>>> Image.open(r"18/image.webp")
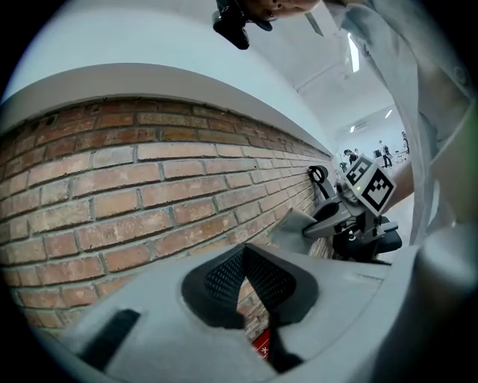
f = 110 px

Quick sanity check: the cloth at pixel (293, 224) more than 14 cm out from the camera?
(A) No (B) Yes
(B)
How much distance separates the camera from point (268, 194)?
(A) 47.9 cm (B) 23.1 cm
(A)
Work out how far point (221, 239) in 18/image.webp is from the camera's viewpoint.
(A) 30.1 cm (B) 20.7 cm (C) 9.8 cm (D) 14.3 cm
(A)
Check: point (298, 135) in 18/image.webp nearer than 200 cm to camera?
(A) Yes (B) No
(A)
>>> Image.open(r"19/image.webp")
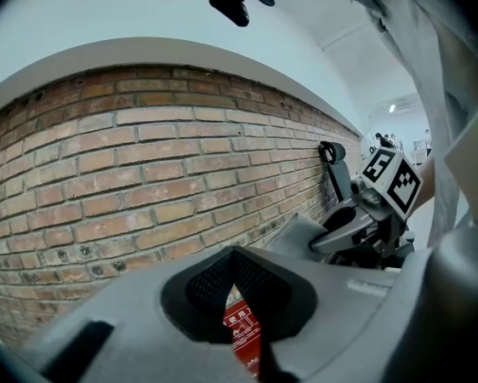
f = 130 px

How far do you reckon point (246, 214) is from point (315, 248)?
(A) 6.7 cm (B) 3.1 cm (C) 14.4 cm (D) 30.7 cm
(D)
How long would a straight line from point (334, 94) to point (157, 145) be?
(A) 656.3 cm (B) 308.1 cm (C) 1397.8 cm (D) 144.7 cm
(D)
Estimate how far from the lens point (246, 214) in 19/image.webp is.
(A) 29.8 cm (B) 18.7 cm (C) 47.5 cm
(C)
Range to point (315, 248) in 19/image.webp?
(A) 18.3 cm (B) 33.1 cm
(A)
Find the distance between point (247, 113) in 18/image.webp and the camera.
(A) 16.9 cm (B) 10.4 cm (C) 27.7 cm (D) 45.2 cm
(D)
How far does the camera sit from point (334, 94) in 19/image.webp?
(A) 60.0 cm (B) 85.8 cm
(B)
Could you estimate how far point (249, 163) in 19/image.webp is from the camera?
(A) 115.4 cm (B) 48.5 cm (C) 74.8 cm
(B)
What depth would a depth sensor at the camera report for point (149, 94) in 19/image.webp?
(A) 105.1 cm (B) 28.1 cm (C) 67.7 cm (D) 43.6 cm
(B)
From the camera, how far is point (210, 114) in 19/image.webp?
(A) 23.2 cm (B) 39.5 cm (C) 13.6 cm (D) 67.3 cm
(B)
